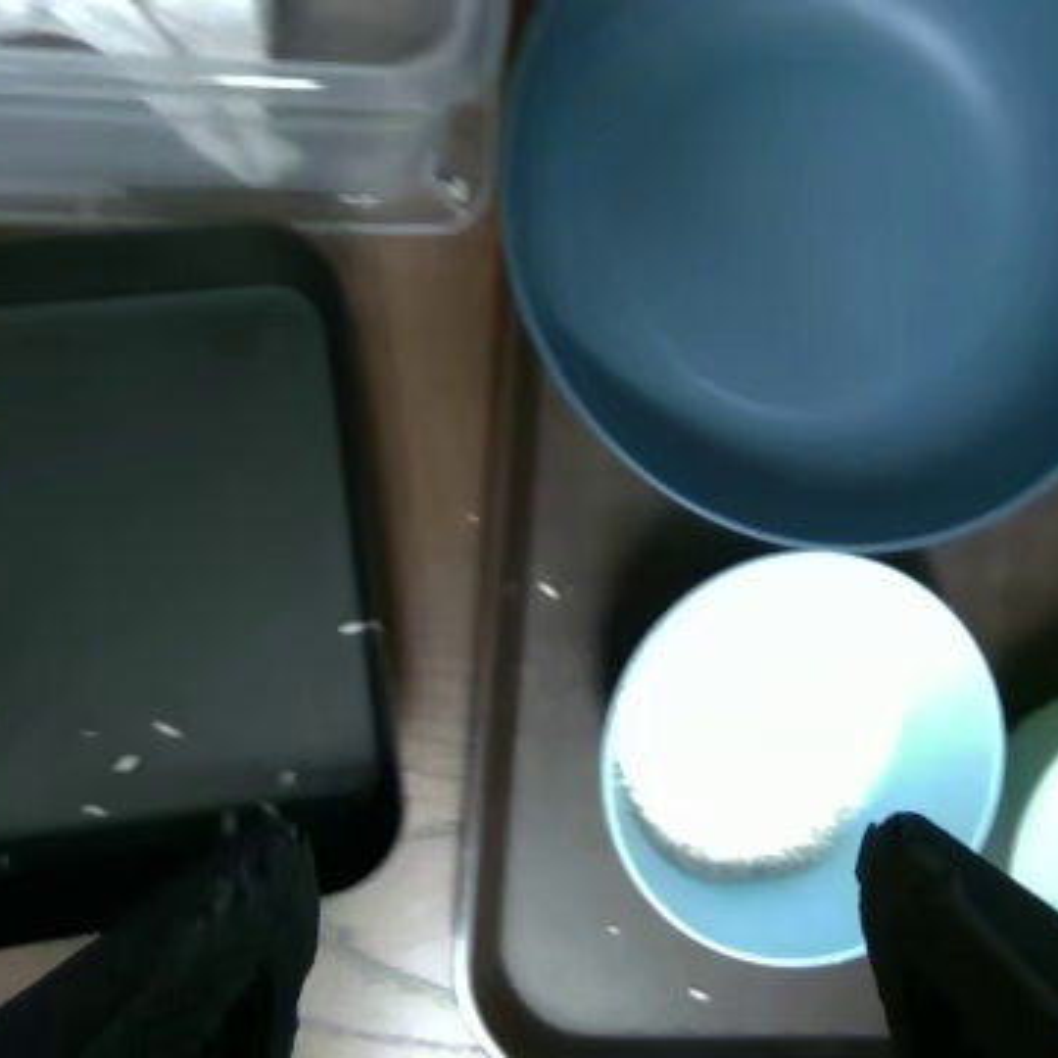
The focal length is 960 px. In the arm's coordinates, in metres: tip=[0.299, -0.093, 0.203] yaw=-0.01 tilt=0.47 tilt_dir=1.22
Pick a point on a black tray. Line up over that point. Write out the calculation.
Black tray: at (1, 483)
Where the gripper would land: (465, 625)
Gap right in the image ≈ -0.138 m
Gap up in the image ≈ 0.044 m
Image right, in the arm's axes = (cos(yaw), sin(yaw)) = (cos(-0.01), sin(-0.01)) = (1.000, -0.010)
Image up, in the arm's axes = (-sin(yaw), cos(yaw)) = (0.010, 1.000)
Move = gap right × image right + gap up × image up = -0.138 × (1.000, -0.010) + 0.044 × (0.010, 1.000) = (-0.138, 0.045) m
Goal = tip + move = (0.299, -0.093) + (-0.138, 0.045) = (0.161, -0.048) m
Distance to move = √((-0.138)² + 0.045²) = 0.145 m
Lined up before the move (within 0.02 m)? 0.145 ≥ 0.02, so no
